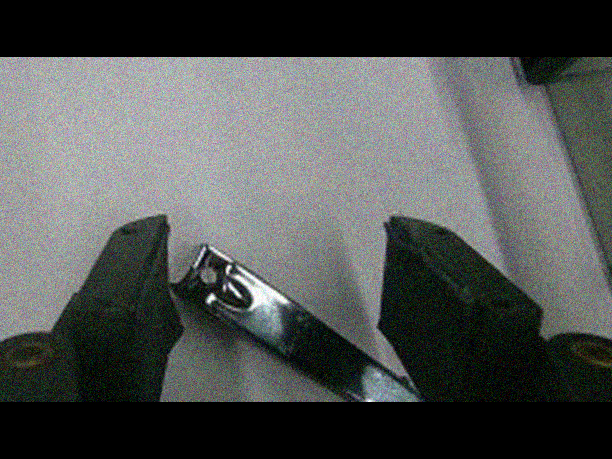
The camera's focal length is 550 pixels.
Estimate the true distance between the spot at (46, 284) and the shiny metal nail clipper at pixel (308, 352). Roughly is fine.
Approximately 6 centimetres.

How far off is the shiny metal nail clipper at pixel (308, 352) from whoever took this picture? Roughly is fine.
Approximately 11 centimetres.

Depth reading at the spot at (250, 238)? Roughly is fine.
Approximately 12 centimetres.

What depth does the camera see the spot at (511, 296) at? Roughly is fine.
Approximately 7 centimetres.

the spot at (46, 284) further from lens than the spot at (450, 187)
No.

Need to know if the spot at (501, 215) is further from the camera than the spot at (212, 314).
Yes.

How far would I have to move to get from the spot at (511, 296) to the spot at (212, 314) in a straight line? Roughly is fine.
Approximately 6 centimetres.

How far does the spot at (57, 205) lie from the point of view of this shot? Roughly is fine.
Approximately 11 centimetres.

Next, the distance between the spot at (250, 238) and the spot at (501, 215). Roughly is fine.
Approximately 6 centimetres.

